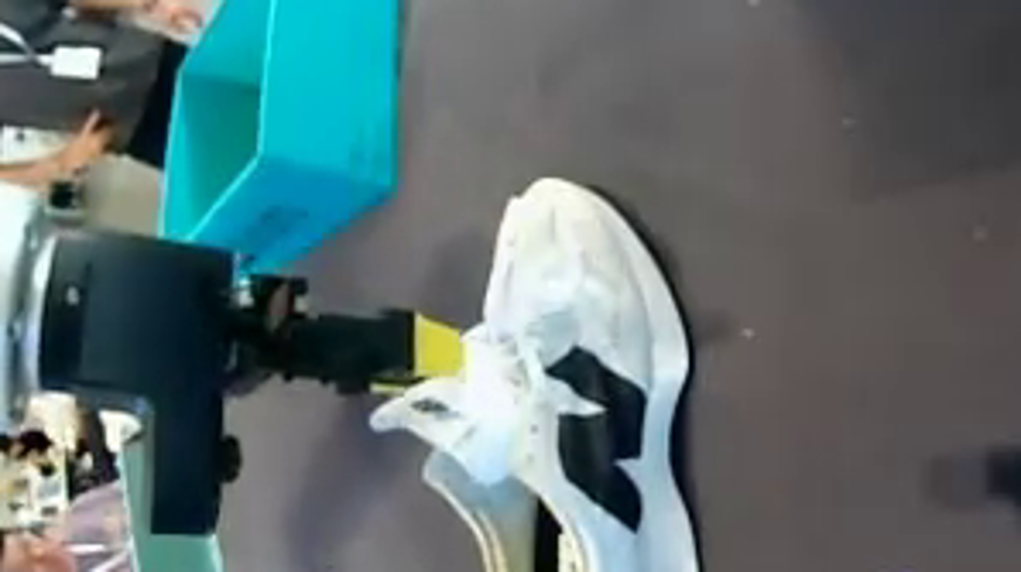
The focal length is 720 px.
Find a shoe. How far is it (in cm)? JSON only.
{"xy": [549, 433], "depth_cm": 35.9}
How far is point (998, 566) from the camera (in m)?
0.284
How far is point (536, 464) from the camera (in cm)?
34.9
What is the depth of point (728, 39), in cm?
39.8
